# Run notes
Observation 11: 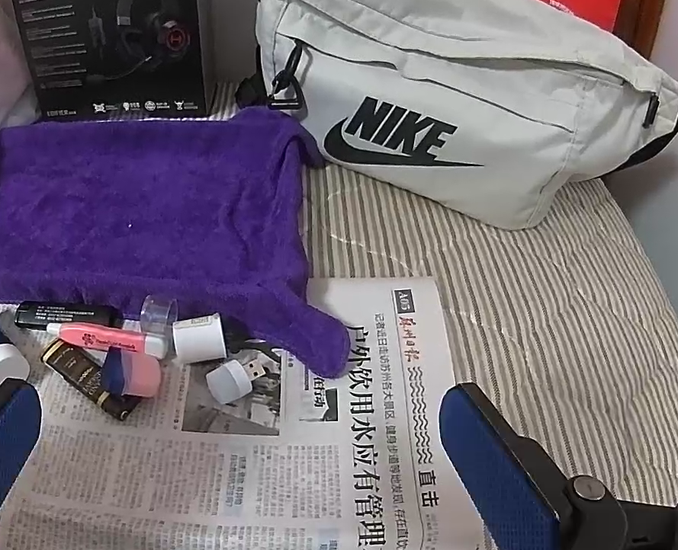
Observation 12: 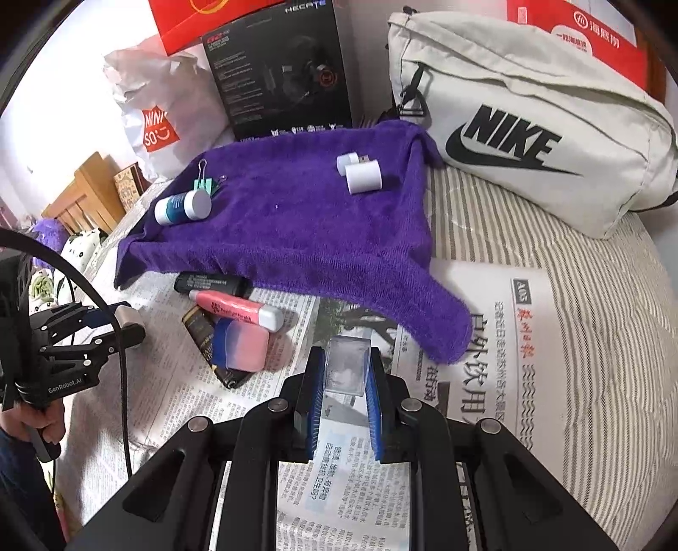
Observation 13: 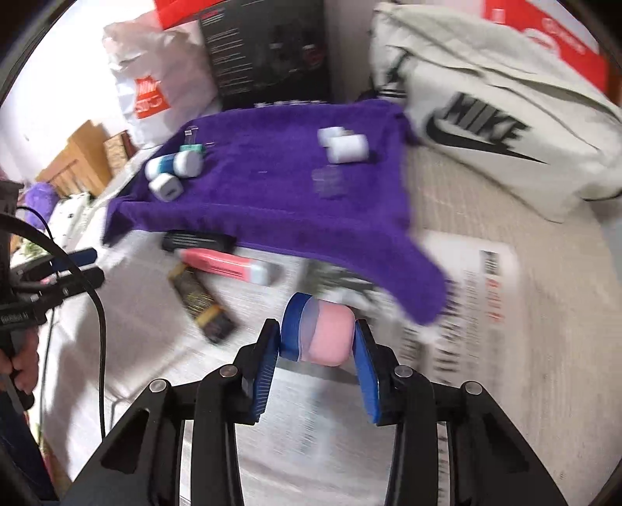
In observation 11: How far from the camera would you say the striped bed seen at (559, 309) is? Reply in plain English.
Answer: The depth is 14.4 in.
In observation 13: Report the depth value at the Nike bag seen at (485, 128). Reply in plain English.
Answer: Approximately 6.6 in.
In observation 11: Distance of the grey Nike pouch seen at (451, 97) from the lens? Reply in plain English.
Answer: Somewhere near 14.0 in.
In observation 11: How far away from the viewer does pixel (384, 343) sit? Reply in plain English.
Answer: I'd say 12.6 in.
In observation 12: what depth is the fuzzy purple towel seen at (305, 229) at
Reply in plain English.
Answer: That's 8.8 in.
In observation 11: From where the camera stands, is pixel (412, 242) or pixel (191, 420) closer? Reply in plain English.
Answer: Pixel (191, 420), it seems.
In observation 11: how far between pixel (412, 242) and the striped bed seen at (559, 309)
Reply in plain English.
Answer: I'd say 5.6 in.
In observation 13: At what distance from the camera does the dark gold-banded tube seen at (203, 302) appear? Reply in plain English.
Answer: Somewhere near 6.1 in.
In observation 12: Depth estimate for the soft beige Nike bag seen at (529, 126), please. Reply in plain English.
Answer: Approximately 6.0 in.
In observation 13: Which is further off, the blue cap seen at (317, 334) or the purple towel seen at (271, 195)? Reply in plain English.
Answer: The purple towel lies farther out.
